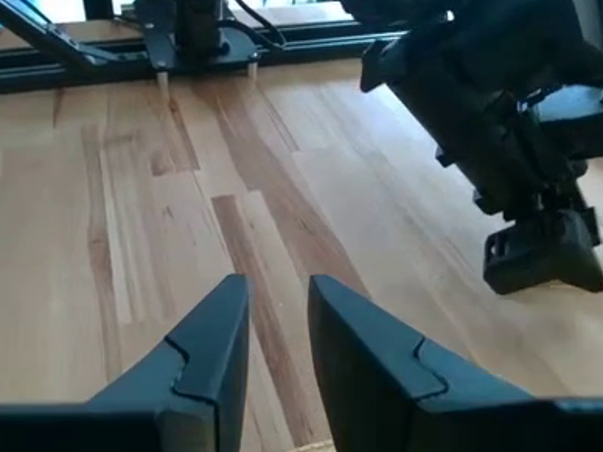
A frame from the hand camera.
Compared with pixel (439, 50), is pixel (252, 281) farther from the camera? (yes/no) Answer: Yes
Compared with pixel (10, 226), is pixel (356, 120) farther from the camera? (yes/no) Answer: Yes
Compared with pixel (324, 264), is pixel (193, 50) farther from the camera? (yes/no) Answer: Yes
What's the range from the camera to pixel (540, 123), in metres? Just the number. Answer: 0.322
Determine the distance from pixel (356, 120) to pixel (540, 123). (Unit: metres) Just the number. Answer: 0.240
